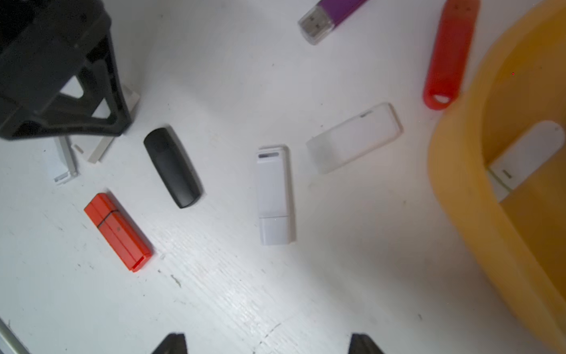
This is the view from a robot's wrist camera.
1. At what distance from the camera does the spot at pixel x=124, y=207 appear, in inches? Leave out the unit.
6.9
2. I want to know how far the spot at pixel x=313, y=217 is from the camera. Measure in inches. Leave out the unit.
6.5
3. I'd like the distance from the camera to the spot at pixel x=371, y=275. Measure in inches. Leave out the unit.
6.3
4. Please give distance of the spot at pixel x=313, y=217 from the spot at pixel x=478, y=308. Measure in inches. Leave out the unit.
4.0
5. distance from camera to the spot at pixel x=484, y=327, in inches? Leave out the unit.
6.1
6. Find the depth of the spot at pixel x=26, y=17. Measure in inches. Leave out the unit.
3.4
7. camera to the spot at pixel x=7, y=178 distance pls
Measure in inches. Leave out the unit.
7.2
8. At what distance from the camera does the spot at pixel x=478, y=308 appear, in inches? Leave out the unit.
6.2
